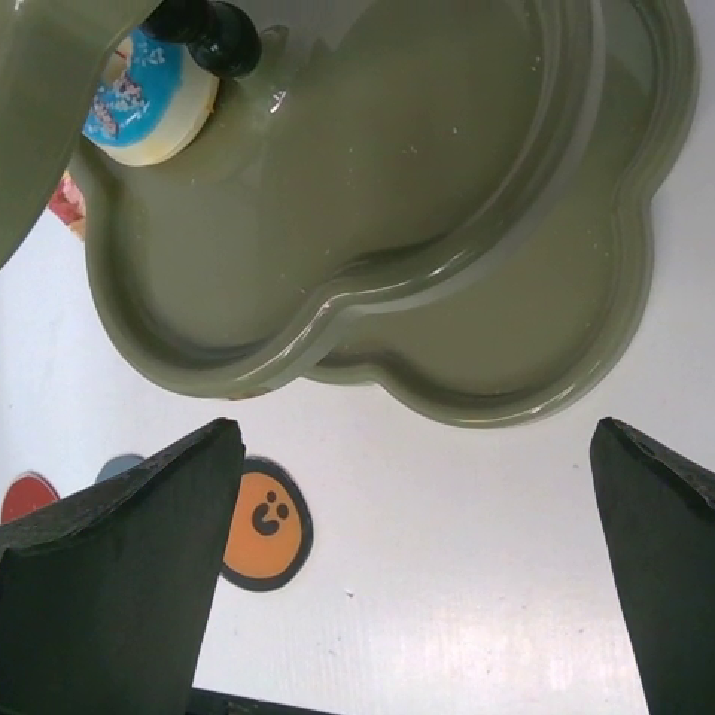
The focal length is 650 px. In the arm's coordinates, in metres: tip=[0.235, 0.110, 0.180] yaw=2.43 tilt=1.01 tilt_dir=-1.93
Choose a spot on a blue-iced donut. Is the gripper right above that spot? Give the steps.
Blue-iced donut: pixel (142, 105)
Spot straight below the gripper: (598, 401)
Error right in the image ≈ -0.127 m
Error up in the image ≈ 0.110 m
Image right, in the arm's axes = (cos(yaw), sin(yaw)) = (cos(2.43), sin(2.43)) = (-0.757, 0.653)
Image up, in the arm's axes = (-sin(yaw), cos(yaw)) = (-0.653, -0.757)
Move = error right · image right + error up · image up = -0.127 · (-0.757, 0.653) + 0.110 · (-0.653, -0.757) = (0.024, -0.166) m
Target = tip + move = (0.235, 0.110) + (0.024, -0.166) = (0.259, -0.056) m
Distance to move = √(0.024² + (-0.166)²) = 0.168 m
Lined up (within 0.02 m)? 0.168 ≥ 0.02, so no
